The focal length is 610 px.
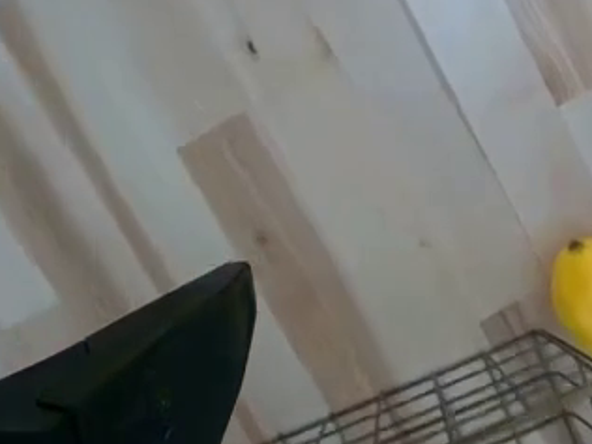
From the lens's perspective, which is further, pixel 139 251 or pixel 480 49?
pixel 139 251

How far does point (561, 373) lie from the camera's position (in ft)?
1.01

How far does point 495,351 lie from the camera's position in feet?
1.02

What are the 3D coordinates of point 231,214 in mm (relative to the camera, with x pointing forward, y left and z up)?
(311, 30, 4)

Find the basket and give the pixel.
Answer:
(489, 426)

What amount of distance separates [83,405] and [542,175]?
0.27m

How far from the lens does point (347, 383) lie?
320 millimetres

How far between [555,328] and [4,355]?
0.909ft

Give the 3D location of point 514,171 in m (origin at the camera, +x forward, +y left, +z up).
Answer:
(0.296, -0.110, 0.025)

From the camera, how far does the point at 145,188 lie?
0.31 meters

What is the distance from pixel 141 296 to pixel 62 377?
25.5cm

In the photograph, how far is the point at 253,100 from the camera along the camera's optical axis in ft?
0.99

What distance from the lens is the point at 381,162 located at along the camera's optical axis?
0.30m

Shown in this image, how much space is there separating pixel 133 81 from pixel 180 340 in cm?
24.4

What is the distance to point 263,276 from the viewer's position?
0.32m

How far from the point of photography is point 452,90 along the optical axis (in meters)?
0.29

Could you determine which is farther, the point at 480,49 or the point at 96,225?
the point at 96,225
